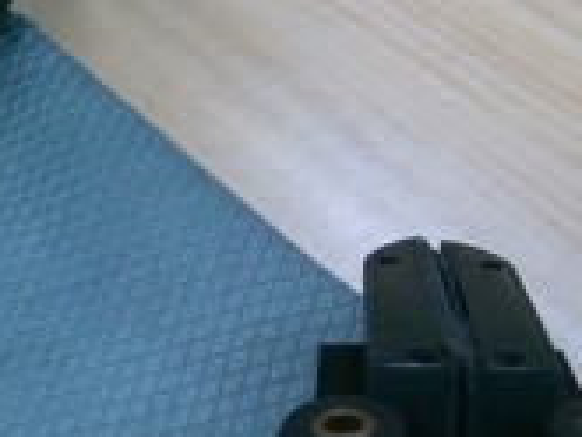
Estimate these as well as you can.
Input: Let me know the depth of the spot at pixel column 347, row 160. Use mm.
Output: I'd estimate 139 mm.
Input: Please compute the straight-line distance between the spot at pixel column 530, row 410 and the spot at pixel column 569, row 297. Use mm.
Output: The distance is about 55 mm.
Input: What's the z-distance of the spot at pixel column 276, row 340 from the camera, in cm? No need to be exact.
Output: About 10 cm.
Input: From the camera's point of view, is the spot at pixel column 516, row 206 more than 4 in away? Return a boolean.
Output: true
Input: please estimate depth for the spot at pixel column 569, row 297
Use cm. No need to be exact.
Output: Somewhere near 12 cm.
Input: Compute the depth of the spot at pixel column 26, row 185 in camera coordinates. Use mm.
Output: I'd say 137 mm.
